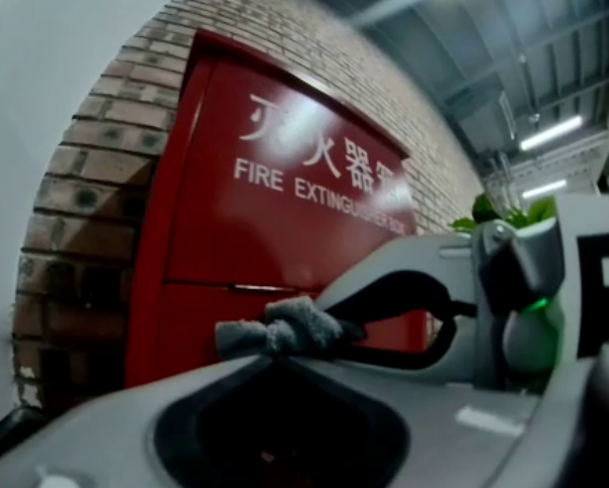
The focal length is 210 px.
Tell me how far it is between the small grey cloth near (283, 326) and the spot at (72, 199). roughly 34.4 cm
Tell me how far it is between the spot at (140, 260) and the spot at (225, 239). roughly 5.3 cm
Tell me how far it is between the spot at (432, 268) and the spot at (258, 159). roughly 13.7 cm
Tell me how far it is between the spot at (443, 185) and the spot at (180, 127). roughly 149.6 cm
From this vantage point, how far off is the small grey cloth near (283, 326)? About 10.4 cm.
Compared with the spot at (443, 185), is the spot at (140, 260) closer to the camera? yes
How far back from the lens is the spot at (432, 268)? That's 10.2 cm.
